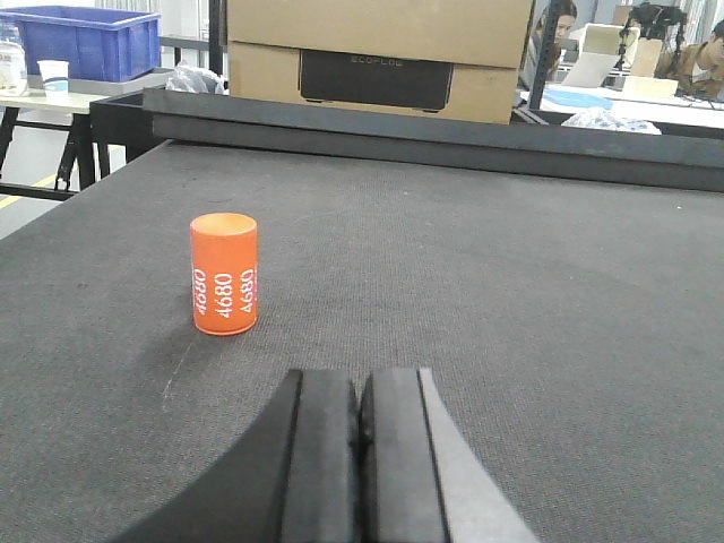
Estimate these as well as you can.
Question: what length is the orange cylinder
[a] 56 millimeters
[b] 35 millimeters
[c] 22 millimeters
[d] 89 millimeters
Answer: [d] 89 millimeters

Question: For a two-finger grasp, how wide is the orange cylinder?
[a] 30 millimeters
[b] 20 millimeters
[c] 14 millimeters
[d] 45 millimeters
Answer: [d] 45 millimeters

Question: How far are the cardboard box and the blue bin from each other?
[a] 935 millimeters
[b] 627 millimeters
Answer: [a] 935 millimeters

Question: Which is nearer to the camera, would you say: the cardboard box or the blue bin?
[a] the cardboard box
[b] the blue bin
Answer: [a] the cardboard box

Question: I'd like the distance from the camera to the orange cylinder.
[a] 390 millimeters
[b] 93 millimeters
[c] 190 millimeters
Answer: [a] 390 millimeters

